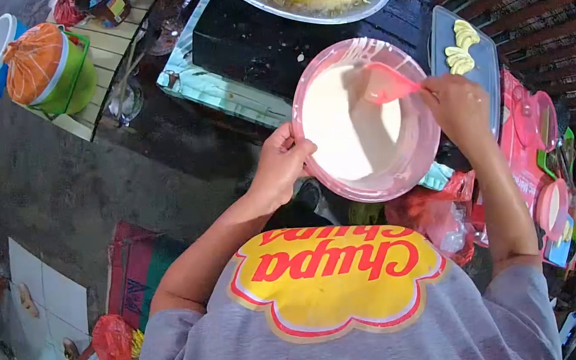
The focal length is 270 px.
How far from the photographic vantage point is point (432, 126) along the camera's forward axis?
38.6cm

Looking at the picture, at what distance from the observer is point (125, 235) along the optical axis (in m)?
1.14

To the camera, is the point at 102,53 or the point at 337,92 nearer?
the point at 337,92

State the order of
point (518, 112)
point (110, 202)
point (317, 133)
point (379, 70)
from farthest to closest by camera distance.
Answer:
1. point (110, 202)
2. point (518, 112)
3. point (317, 133)
4. point (379, 70)

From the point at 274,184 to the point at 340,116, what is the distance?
18.5 cm

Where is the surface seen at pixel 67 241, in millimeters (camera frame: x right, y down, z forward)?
(-1278, 392, 1110)

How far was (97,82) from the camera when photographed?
0.64m

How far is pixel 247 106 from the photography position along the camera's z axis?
51.4 centimetres

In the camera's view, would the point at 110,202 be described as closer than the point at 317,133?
No

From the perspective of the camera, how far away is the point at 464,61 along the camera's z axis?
1.360ft

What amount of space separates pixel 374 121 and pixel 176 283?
0.40 meters

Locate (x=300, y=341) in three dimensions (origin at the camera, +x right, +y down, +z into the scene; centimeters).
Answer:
(0.9, 12.0, 17.0)

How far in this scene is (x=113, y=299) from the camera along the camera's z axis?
1.16 metres

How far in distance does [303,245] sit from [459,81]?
270 millimetres

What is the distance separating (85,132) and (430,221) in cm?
107.3

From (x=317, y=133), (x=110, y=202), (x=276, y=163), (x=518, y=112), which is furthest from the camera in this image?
(x=110, y=202)

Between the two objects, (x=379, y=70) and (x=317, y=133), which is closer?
(x=379, y=70)

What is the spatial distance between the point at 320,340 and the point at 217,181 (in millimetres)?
1129

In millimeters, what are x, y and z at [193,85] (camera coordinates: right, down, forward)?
(-193, -190, 490)

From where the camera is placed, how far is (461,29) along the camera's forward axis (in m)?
0.42

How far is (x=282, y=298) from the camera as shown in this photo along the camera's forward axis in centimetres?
21.0

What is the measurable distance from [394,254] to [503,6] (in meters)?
1.47

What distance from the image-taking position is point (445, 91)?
0.885 feet
